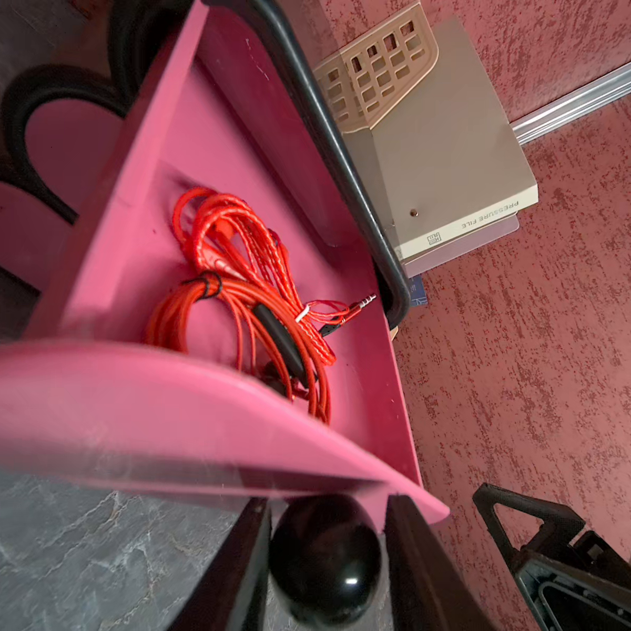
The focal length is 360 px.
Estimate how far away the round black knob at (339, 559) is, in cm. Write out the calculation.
Real size ≈ 2.6 cm
Edge pixels: (270, 570), (380, 553)
Size in the image = √((380 − 270)² + (570 − 553)²) = 111 px
Distance = focal length × real size ÷ size in the image = 360 × 2.6 ÷ 111 = 8.4 cm
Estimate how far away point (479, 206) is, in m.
0.347
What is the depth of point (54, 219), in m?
0.160
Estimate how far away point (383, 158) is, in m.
0.398
